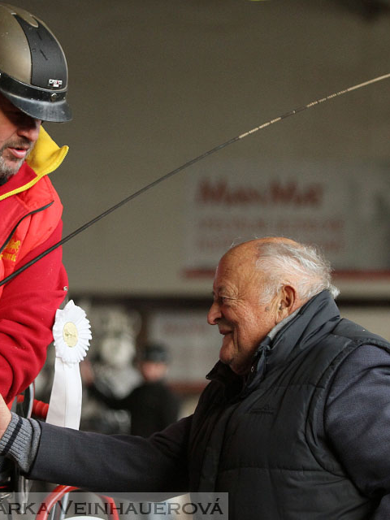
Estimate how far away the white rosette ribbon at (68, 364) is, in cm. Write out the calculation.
Edge pixels: (72, 300), (63, 427)
True span ≈ 25.3 cm
Apparent span = √((72 − 63)² + (427 − 300)²) = 127 px
Focal length ≈ 2840 px
Distance = focal length × true span / apparent span = 2840 × 25.3 / 127 = 565.8 cm
